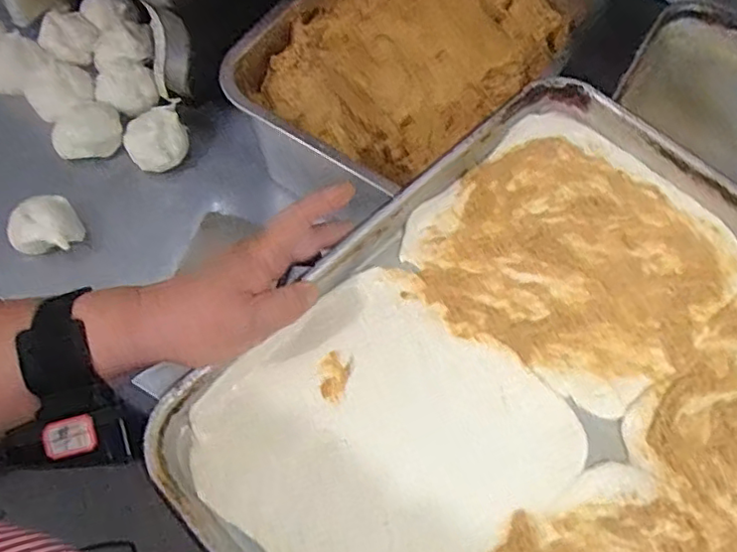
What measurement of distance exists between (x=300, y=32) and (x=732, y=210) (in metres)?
0.424

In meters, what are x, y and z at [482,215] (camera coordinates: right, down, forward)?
(0.081, -0.043, 0.438)

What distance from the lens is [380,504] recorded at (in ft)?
1.166

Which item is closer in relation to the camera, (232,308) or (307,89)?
(232,308)

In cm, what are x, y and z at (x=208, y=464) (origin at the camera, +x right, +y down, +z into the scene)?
(-9.4, 11.0, 35.8)

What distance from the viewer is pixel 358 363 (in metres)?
0.388

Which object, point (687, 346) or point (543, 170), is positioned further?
point (543, 170)

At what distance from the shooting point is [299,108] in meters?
0.598

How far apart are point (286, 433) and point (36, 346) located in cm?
16.4

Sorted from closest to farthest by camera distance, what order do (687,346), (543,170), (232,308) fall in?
(232,308) < (687,346) < (543,170)

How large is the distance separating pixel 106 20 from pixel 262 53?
0.826 feet

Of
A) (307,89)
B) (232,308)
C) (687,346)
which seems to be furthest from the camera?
(307,89)

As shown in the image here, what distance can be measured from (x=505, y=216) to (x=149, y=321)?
24.8 centimetres

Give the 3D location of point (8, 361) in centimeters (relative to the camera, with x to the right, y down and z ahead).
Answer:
(-19.7, 4.7, 33.7)

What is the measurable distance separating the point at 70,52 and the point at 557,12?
0.553 meters

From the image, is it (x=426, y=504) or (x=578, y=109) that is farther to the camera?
(x=578, y=109)

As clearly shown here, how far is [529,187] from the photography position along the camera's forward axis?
45.0 cm

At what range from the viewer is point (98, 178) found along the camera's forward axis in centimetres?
82.5

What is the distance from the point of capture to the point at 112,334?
343 millimetres

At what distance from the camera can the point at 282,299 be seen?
0.366 meters

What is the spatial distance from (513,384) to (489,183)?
153 millimetres

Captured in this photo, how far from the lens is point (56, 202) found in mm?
637

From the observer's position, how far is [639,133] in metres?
0.453
